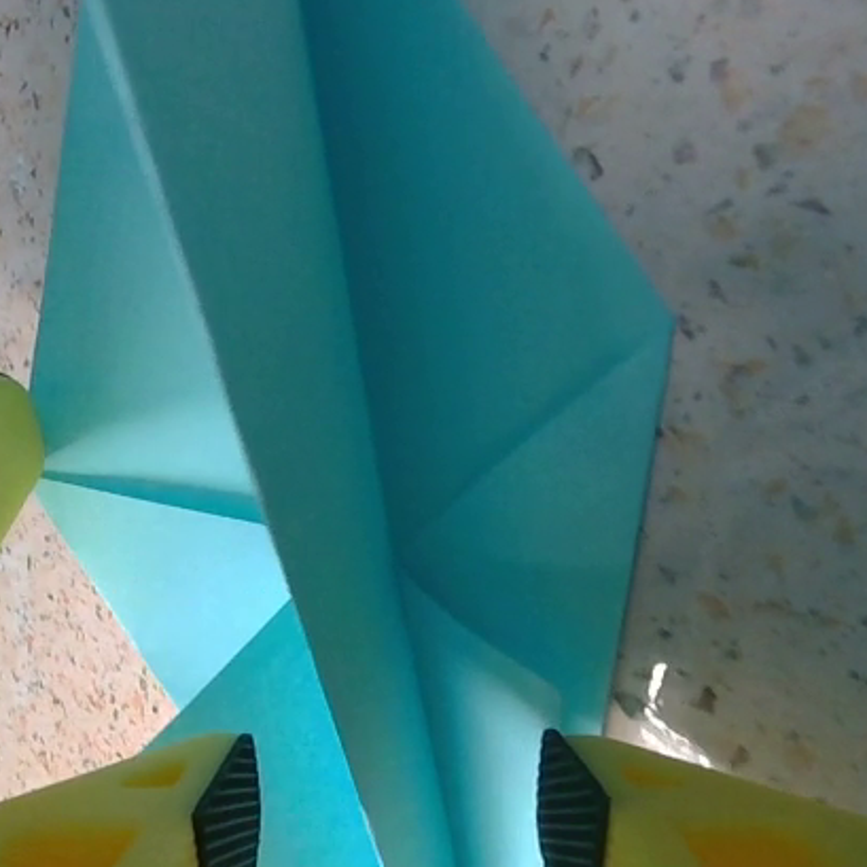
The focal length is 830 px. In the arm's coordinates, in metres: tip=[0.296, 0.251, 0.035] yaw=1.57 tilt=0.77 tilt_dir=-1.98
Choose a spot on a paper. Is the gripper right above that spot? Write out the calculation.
Paper: pixel (352, 350)
Where the gripper would land: (526, 696)
Offset right in the image ≈ -0.026 m
Offset up in the image ≈ 0.046 m
Image right, in the arm's axes = (cos(yaw), sin(yaw)) = (cos(1.57), sin(1.57)) = (0.001, 1.000)
Image up, in the arm's axes = (-sin(yaw), cos(yaw)) = (-1.000, 0.001)
Move = offset right × image right + offset up × image up = -0.026 × (0.001, 1.000) + 0.046 × (-1.000, 0.001) = (-0.046, -0.026) m
New position = tip + move = (0.296, 0.251) + (-0.046, -0.026) = (0.250, 0.225) m
Length of the move = √((-0.046)² + (-0.026)²) = 0.053 m
Lined up (within 0.02 m)? 0.053 ≥ 0.02, so no
